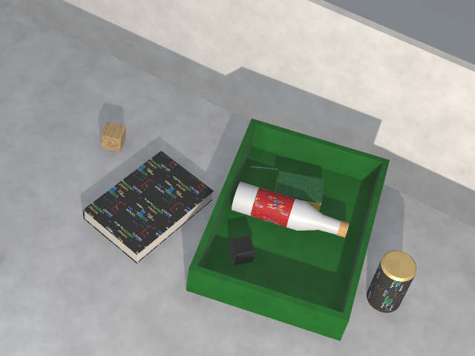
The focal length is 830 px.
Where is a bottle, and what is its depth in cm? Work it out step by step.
Location: (283, 211)
Endpoints: (234, 195), (346, 230)
Span in pixels = sqrt((346 - 234)**2 + (230 - 195)**2) = 117 px
Physical span ~ 23.0 cm
Depth = focal length * physical span / span in pixels = 830 * 23.0 / 117 = 163.2 cm
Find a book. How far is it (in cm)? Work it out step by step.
Location: (148, 206)
Endpoints: (107, 238), (187, 171)
Span in pixels = sqrt((187 - 107)**2 + (238 - 171)**2) = 104 px
Physical span ~ 21.7 cm
Depth = focal length * physical span / span in pixels = 830 * 21.7 / 104 = 173.2 cm
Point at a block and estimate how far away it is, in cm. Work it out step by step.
Location: (113, 136)
Endpoints: (110, 149), (116, 123)
Span in pixels = sqrt((116 - 110)**2 + (149 - 123)**2) = 27 px
Physical span ~ 5.4 cm
Depth = focal length * physical span / span in pixels = 830 * 5.4 / 27 = 166.0 cm
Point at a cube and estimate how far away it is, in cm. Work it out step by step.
Location: (241, 250)
Endpoints: (239, 237), (244, 262)
Span in pixels = sqrt((244 - 239)**2 + (262 - 237)**2) = 25 px
Physical span ~ 5.0 cm
Depth = focal length * physical span / span in pixels = 830 * 5.0 / 25 = 166.0 cm
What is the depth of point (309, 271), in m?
1.60
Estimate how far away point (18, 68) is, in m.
1.86
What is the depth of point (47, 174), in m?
1.69
